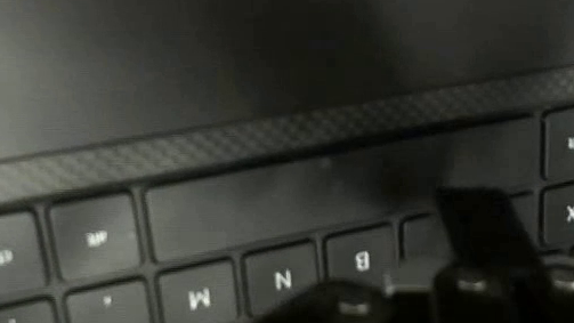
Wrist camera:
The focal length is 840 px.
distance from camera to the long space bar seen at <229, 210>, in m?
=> I'd say 0.177 metres.
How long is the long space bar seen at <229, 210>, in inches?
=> Probably 3.6 inches.
